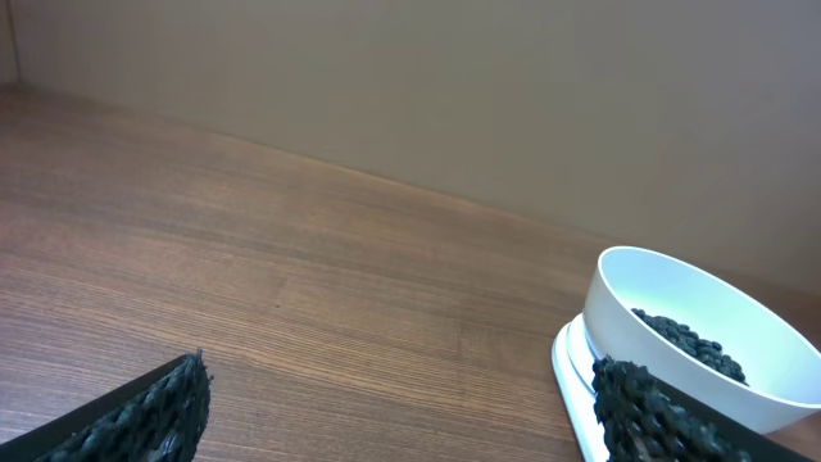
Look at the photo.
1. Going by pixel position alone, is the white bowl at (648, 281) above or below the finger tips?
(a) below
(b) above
(b)
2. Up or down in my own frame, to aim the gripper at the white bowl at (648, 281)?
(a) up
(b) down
(b)
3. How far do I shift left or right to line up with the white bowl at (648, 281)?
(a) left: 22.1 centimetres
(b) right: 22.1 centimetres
(b)
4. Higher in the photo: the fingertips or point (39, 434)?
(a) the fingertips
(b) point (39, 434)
(a)
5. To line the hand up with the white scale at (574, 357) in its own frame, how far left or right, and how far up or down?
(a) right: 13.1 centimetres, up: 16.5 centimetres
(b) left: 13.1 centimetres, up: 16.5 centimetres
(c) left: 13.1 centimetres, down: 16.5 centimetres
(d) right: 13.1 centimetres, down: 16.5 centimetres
(d)
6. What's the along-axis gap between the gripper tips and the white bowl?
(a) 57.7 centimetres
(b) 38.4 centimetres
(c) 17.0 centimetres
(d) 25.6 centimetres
(d)
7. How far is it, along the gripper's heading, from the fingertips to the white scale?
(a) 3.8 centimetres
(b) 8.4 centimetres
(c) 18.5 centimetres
(c)
